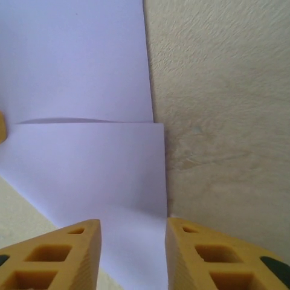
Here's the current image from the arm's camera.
Question: Report the horizontal and vertical correction that brings the gripper in line with the flat paper at [79, 175].
Answer: Left 28 mm, up 2 mm.

Question: Distance from the jaw tips to the flat paper at [79, 175] along the approach axis?
Answer: About 33 mm.

